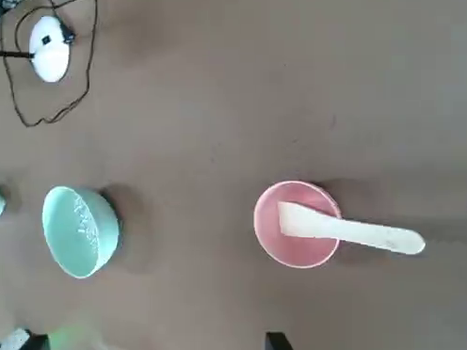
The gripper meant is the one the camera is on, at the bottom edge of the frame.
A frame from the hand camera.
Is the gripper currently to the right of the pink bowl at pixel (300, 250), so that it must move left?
No
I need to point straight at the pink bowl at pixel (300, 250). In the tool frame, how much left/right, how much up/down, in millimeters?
Right: 176 millimeters and down: 49 millimeters
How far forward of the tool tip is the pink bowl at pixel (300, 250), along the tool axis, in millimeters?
355 millimeters
